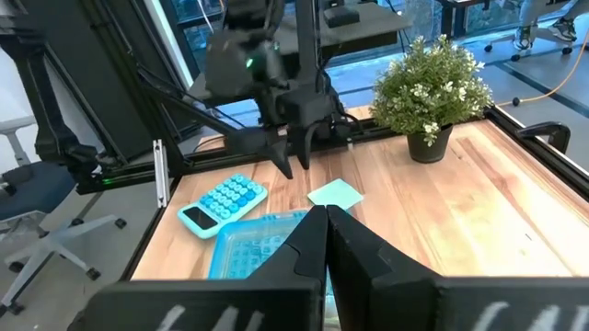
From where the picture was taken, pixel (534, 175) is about 0.49 m away.
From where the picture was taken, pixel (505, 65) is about 2.74 m away.
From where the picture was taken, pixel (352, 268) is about 0.07 m away.
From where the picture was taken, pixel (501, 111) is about 0.62 m away.
